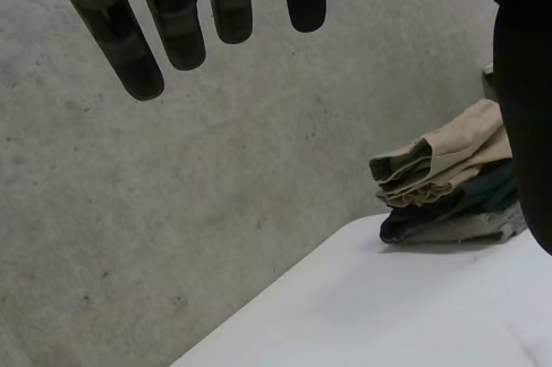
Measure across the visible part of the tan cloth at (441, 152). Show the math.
Actual size ~ 4.9 cm
Endpoints: (431, 133), (449, 167)
Size in pixels = sqrt((449 - 431)**2 + (167 - 133)**2) = 38 px
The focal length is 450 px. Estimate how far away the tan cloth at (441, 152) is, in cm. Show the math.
Depth = focal length * actual size / size in pixels = 450 * 4.9 / 38 = 58.0 cm
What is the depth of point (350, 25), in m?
1.12
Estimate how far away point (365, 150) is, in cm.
108.4
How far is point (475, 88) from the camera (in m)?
1.60
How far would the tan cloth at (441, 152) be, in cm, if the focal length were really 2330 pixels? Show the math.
Depth = focal length * actual size / size in pixels = 2330 * 4.9 / 38 = 300.4 cm
